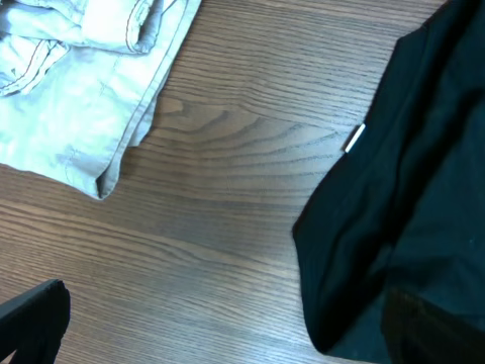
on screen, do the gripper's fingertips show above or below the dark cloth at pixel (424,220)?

Below

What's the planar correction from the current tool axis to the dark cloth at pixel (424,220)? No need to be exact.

Right 0.16 m; down 0.08 m

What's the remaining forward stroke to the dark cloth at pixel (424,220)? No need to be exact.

0.16 m

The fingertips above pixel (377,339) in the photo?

Yes

